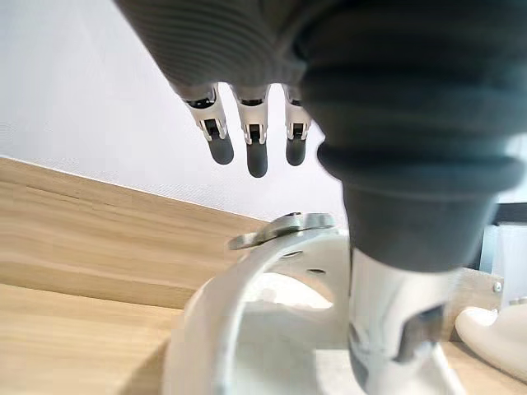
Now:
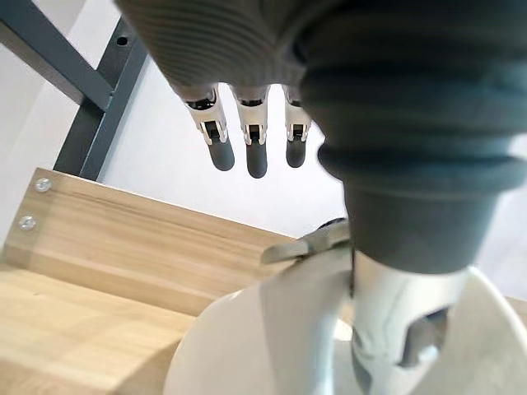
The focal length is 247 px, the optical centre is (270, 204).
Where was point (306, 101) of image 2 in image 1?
on the gripper
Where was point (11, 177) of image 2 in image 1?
out of view
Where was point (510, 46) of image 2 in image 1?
on the gripper
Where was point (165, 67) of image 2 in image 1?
on the gripper
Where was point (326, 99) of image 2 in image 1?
on the gripper
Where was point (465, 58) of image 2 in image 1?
on the gripper
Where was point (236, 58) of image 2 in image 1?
on the gripper
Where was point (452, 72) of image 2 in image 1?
on the gripper
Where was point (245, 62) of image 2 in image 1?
on the gripper
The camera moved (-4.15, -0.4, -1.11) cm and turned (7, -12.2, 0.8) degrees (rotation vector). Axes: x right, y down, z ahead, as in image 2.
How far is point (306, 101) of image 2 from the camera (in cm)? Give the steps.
Same point in image 1: it moves with the camera, so can't triangulate
Depth ≈ 5.5 cm
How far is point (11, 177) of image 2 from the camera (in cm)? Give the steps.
Same point in image 1: out of view, so can't triangulate
Depth ≈ 19.4 cm
